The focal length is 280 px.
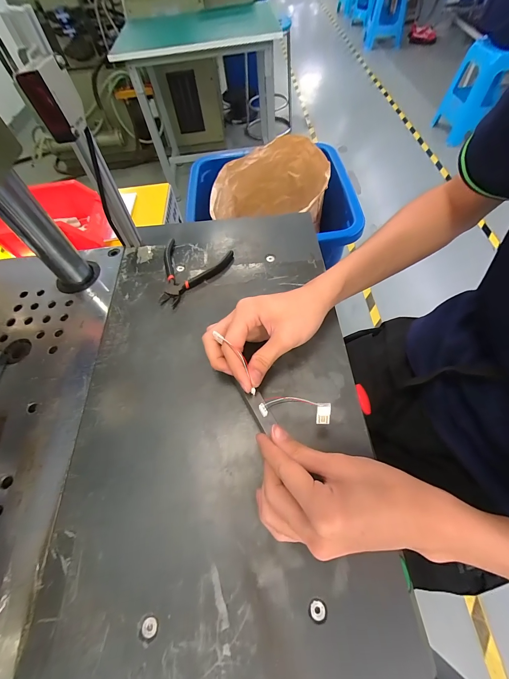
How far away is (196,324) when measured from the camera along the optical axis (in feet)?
1.181

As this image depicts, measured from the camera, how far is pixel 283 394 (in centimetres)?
30.7

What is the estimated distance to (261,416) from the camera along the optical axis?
0.271 m

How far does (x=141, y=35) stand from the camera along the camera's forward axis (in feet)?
5.543

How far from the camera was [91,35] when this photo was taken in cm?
164.1

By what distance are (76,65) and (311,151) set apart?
1971 mm

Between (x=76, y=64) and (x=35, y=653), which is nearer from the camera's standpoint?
(x=35, y=653)

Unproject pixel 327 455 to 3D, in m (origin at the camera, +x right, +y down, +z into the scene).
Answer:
(0.061, 0.096, 0.234)

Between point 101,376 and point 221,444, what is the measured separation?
0.538 feet

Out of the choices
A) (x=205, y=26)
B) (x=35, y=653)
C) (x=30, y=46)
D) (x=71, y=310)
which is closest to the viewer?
(x=35, y=653)

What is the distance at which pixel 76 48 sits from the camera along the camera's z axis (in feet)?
5.469

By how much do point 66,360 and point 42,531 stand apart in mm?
176

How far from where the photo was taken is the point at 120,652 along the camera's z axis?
8.32 inches

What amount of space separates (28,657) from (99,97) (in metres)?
2.657

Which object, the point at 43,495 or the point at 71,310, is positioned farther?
the point at 71,310

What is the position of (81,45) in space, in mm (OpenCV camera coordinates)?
(-1002, -1704, 1643)

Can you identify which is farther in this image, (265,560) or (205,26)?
(205,26)

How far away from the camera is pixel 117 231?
417 mm

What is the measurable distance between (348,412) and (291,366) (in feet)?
0.253

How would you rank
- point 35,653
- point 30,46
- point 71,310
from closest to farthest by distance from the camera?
point 35,653
point 30,46
point 71,310

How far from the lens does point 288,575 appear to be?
0.754ft

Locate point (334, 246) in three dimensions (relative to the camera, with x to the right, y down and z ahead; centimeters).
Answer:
(19.7, -22.9, 69.5)

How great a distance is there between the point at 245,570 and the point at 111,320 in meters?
0.311
